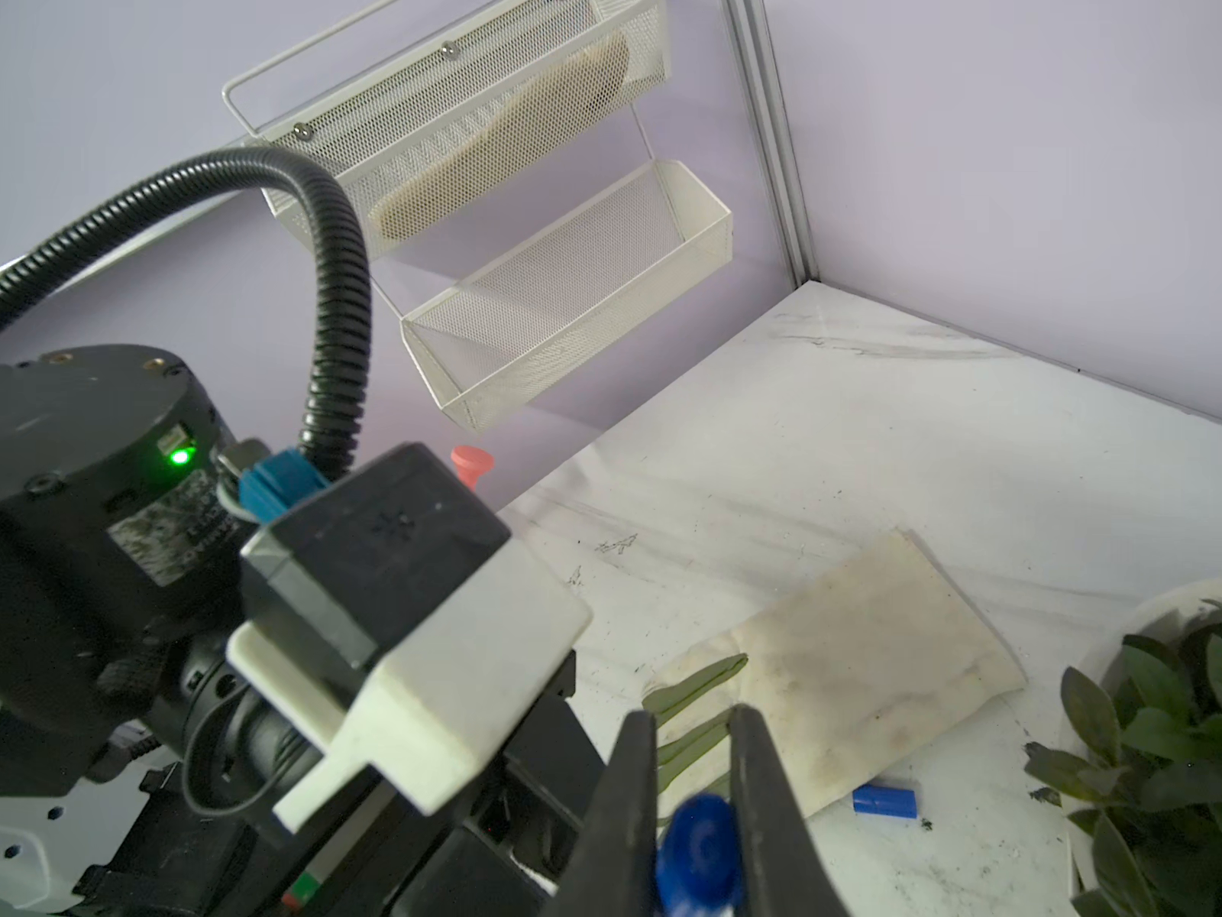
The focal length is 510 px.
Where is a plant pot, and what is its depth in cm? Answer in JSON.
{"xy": [1171, 613], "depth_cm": 18.9}
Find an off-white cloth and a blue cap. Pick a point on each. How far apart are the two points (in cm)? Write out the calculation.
Off-white cloth: pixel (876, 660), depth ~ 34.4 cm
Blue cap: pixel (876, 800), depth ~ 29.5 cm
Offset in the image plane ~ 5.9 cm
Depth offset = 34.4 - 29.5 = 4.9 cm
Total distance = sqrt(offset in the image plane**2 + depth offset**2) = sqrt(5.9**2 + 4.9**2) = 7.7 cm
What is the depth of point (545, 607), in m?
0.087
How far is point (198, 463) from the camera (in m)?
0.125
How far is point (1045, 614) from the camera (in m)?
0.334
